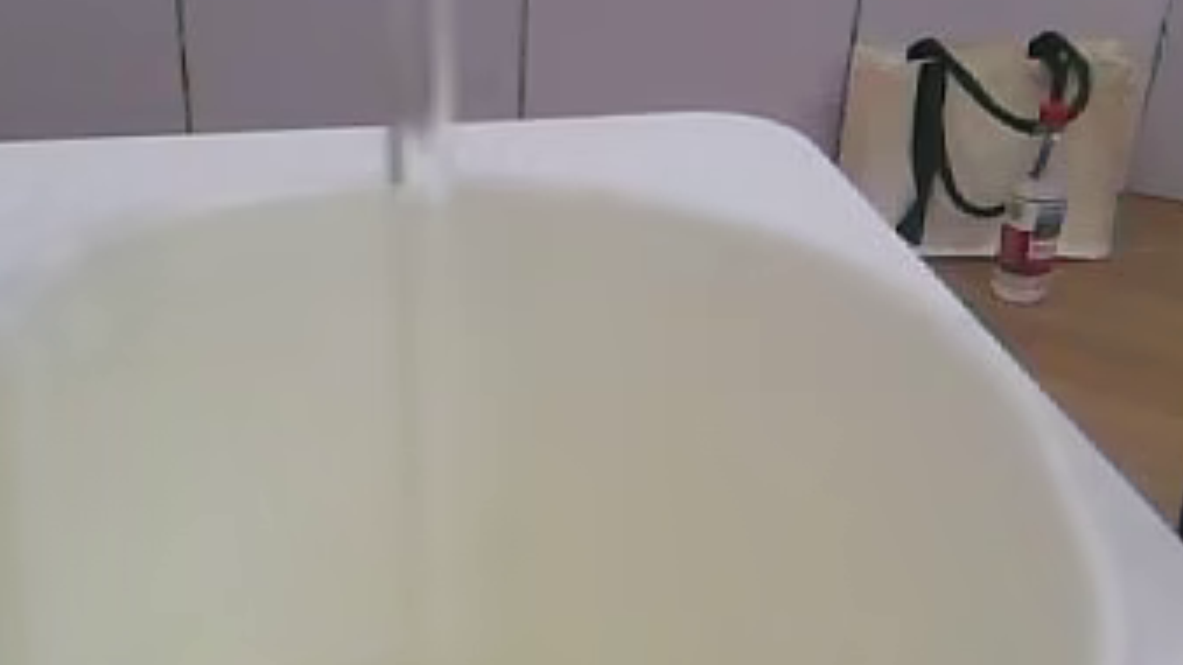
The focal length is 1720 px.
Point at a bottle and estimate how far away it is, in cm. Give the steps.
Pixel: (1034, 218)
Edge pixels: (1013, 303), (1063, 103)
Size in the image = √((1063 − 1013)² + (303 − 103)²) = 206 px
True size ≈ 26.7 cm
Depth = focal length × true size / size in the image = 1720 × 26.7 / 206 = 222.9 cm
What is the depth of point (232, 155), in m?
0.47
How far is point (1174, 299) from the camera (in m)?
2.10
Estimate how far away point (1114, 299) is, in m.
2.11
